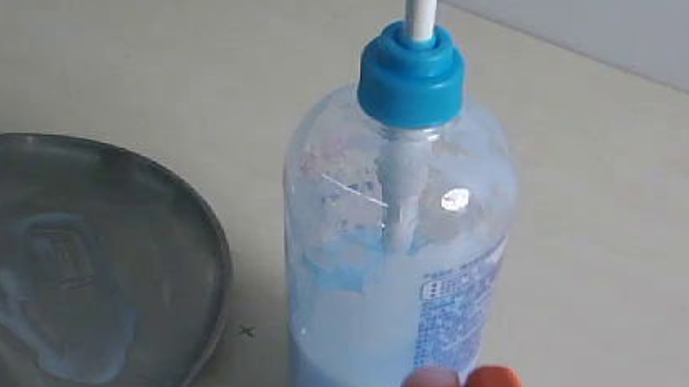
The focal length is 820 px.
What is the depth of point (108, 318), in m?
0.427
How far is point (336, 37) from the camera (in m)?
0.651
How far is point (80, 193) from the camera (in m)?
0.487
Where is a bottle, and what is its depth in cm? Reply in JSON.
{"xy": [400, 185], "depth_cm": 26.9}
